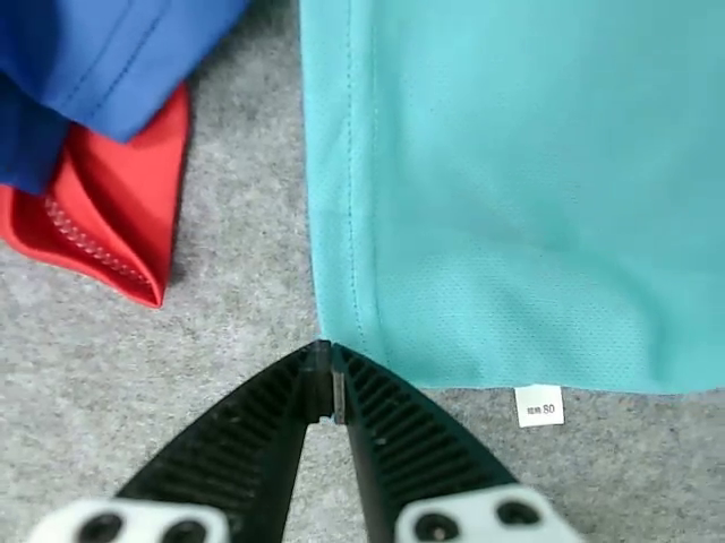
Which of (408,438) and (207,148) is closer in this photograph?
(408,438)

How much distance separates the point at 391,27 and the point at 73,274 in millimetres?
122

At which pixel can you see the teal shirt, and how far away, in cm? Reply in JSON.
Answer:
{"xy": [510, 192], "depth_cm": 15.0}

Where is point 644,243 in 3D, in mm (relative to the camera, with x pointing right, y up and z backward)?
(89, 7, -157)

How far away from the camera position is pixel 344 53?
0.442 feet

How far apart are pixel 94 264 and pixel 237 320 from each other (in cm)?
4.6

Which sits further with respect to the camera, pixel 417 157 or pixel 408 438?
pixel 417 157

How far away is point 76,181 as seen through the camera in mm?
140

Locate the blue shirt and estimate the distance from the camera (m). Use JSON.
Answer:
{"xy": [92, 58], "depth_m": 0.120}

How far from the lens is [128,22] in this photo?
0.111 m

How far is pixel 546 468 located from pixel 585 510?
0.029 metres

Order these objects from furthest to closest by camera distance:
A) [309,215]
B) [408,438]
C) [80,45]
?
[309,215] → [80,45] → [408,438]

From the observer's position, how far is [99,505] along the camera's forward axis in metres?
0.075

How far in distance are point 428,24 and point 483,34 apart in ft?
0.048

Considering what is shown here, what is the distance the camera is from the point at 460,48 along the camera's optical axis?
0.136 m

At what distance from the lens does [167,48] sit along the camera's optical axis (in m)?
0.113

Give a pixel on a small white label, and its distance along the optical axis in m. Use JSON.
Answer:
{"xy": [538, 403], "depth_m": 0.184}

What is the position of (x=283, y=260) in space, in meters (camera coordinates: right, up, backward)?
(-0.021, 0.002, -0.162)

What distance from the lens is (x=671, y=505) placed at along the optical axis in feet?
0.669

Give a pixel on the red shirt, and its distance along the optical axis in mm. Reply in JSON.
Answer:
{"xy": [103, 216], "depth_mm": 143}

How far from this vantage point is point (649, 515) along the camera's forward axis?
0.206 meters
